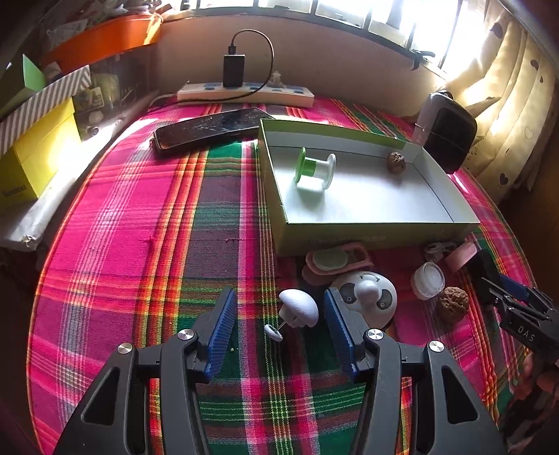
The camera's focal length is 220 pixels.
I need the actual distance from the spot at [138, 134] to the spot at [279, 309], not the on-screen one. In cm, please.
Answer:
29.3 cm.
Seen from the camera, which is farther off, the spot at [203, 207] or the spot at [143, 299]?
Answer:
The spot at [203, 207].
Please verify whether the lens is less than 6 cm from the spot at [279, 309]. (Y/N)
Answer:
N.
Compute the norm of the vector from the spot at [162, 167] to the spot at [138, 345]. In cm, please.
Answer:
17.0 cm.
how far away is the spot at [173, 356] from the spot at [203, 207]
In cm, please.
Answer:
12.6 cm.
